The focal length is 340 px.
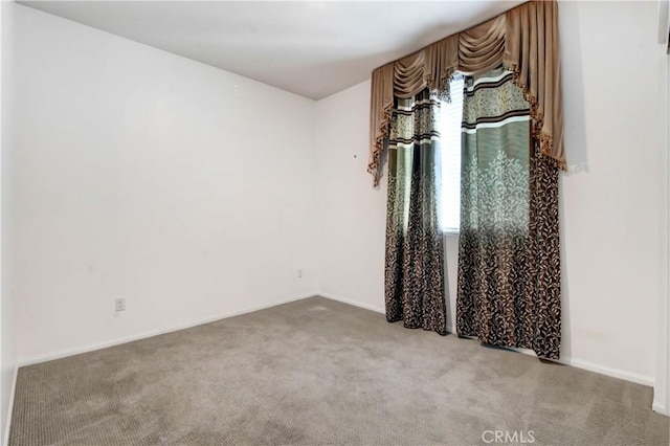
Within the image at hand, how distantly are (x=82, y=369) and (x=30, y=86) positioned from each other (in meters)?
2.01

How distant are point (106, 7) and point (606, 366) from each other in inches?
164

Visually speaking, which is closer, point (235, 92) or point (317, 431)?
point (317, 431)

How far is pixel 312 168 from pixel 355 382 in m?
2.82

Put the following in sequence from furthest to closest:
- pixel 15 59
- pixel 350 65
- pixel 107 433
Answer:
pixel 350 65 → pixel 15 59 → pixel 107 433

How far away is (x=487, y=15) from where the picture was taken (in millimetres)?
2492

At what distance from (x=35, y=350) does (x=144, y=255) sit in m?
0.94

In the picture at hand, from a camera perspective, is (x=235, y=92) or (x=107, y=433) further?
(x=235, y=92)

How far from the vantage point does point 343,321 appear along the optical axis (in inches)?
128

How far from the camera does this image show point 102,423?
167 cm

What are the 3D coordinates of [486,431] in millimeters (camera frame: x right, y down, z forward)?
(726, 1003, 1613)

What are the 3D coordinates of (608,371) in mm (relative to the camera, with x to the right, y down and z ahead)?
(1760, 952, 2160)

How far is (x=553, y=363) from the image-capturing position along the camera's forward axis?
2.32 metres

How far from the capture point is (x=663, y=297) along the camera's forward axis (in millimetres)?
1792

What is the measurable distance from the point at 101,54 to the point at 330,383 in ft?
9.93

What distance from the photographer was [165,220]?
10.0 feet

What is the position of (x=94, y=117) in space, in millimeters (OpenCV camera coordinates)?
(-1889, -827, 2643)

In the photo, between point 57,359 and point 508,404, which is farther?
point 57,359

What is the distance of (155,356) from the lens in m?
2.48

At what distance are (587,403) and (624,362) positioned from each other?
52cm

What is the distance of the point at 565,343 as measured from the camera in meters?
2.32

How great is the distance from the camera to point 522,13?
7.79 ft

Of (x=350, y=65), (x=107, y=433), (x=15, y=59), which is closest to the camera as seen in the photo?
(x=107, y=433)
